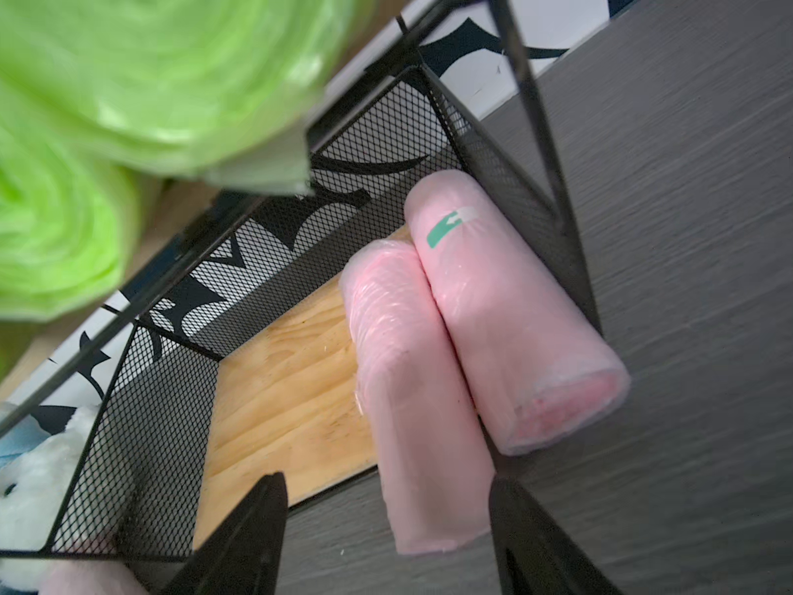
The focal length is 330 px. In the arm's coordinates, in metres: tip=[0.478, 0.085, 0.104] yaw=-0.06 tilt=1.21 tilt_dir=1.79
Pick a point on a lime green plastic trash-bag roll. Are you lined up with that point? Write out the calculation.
Lime green plastic trash-bag roll: pixel (39, 215)
Where the gripper would land if it went straight down: (444, 505)
Error right in the image ≈ 0.000 m
Error up in the image ≈ 0.021 m
Image right, in the arm's axes = (cos(yaw), sin(yaw)) = (cos(-0.06), sin(-0.06)) = (0.998, -0.060)
Image up, in the arm's axes = (-sin(yaw), cos(yaw)) = (0.060, 0.998)
Move = error right * image right + error up * image up = 0.000 * (0.998, -0.060) + 0.021 * (0.060, 0.998) = (0.001, 0.021) m
New position = tip + move = (0.478, 0.085) + (0.001, 0.021) = (0.479, 0.106) m
Length of the move = sqrt(0.001^2 + 0.021^2) = 0.021 m
Lined up (within 0.02 m)? 0.021 >= 0.02, so no
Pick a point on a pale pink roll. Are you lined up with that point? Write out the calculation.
Pale pink roll: pixel (435, 465)
Where the gripper would land if it went straight down: (444, 505)
Error right in the image ≈ -0.003 m
Error up in the image ≈ 0.011 m
Image right, in the arm's axes = (cos(yaw), sin(yaw)) = (cos(-0.06), sin(-0.06)) = (0.998, -0.060)
Image up, in the arm's axes = (-sin(yaw), cos(yaw)) = (0.060, 0.998)
Move = error right * image right + error up * image up = -0.003 * (0.998, -0.060) + 0.011 * (0.060, 0.998) = (-0.002, 0.011) m
New position = tip + move = (0.478, 0.085) + (-0.002, 0.011) = (0.476, 0.096) m
Length of the move = sqrt((-0.002)^2 + 0.011^2) = 0.011 m
Lined up (within 0.02 m)? 0.011 < 0.02, so yes
